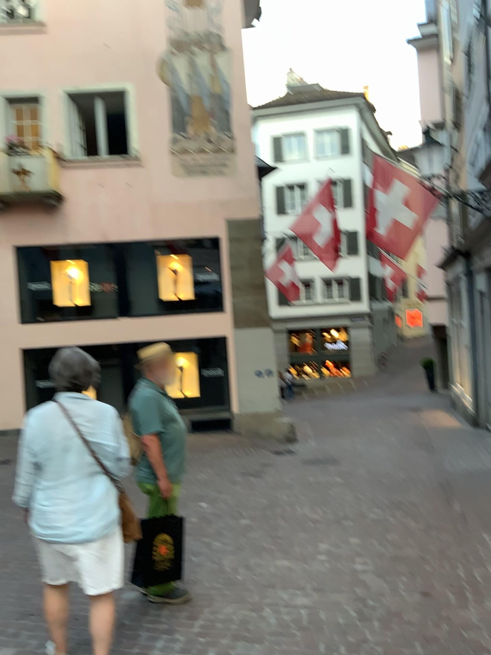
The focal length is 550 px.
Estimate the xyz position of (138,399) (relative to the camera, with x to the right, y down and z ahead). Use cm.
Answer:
(-73, 54, 375)

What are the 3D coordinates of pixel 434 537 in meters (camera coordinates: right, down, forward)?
(1.71, 1.95, 4.89)

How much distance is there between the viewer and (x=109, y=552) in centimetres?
266

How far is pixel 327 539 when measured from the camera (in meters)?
4.92

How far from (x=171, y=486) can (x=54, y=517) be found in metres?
1.21

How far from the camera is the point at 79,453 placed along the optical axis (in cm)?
259

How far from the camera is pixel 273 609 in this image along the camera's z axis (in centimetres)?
358

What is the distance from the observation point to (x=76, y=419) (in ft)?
8.61

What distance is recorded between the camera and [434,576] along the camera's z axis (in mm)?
4105

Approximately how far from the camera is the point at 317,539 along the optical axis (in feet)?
16.1

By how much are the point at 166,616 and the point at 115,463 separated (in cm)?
143

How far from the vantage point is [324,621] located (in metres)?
3.39

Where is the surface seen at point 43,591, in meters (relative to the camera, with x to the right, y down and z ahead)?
(-1.03, 1.39, 2.81)

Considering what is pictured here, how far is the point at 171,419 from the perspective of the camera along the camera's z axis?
3.76 m
